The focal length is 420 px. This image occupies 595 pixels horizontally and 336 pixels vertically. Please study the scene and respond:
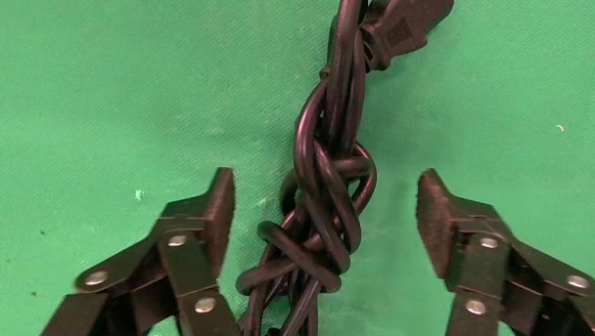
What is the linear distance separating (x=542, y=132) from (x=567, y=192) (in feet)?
0.108

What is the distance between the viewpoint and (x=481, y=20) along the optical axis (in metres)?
0.171

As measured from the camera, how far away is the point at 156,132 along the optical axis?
180 mm

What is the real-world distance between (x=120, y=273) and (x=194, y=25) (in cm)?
10.5

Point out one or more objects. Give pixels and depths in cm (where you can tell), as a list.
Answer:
- green cloth (33, 62): 17.0 cm
- knotted power cord (330, 183)

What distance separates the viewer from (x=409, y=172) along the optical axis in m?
0.191

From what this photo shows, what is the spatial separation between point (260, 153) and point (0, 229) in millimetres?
124

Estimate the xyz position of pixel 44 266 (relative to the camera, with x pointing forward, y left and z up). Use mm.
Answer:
(199, 120, -47)

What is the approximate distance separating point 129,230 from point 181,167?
1.59 inches

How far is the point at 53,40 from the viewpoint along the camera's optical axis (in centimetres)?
16.8

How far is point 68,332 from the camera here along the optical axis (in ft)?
0.279

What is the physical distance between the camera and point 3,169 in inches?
7.23

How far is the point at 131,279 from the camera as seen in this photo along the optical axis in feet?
0.338

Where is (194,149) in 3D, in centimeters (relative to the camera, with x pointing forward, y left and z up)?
(18.2, 4.5, 0.8)

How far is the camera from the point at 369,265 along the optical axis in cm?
20.7
